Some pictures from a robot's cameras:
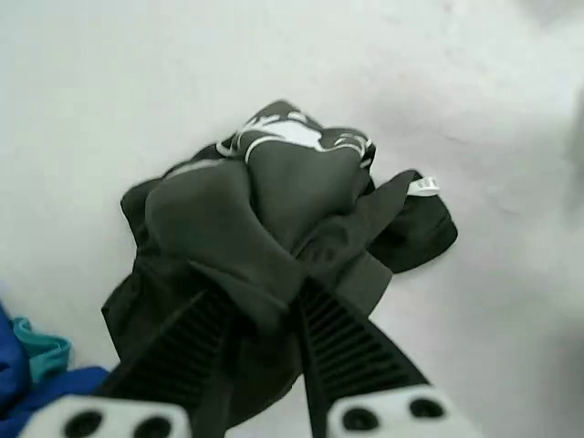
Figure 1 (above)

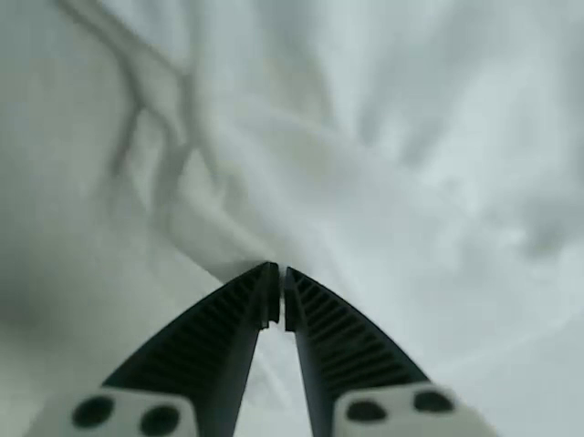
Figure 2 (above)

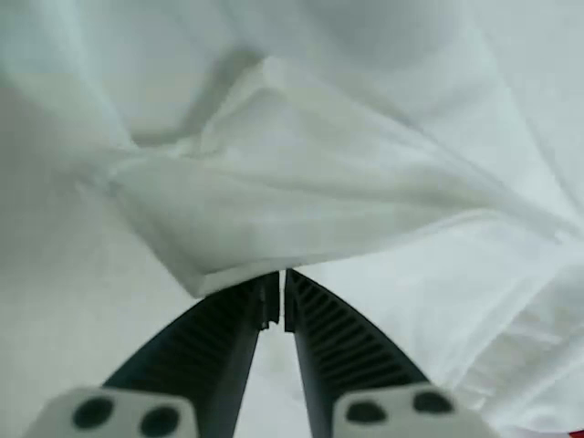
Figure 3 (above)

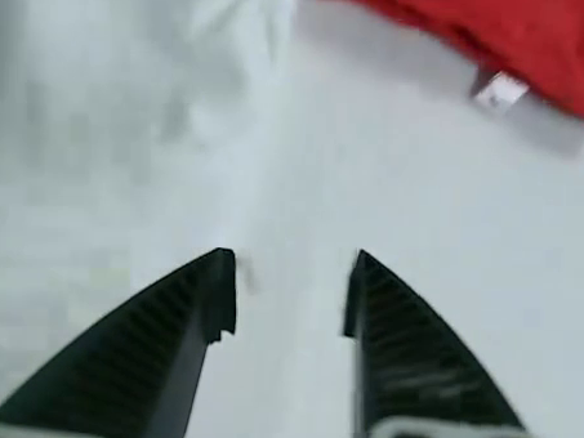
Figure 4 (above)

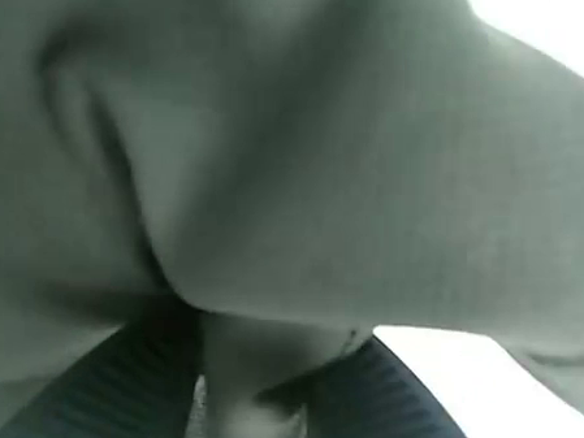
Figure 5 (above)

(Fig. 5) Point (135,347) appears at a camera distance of 104mm.
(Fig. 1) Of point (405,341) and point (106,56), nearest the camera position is point (405,341).
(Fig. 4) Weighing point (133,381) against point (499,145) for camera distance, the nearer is point (133,381).
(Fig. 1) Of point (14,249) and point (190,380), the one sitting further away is point (14,249).
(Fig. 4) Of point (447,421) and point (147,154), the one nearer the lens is point (447,421).
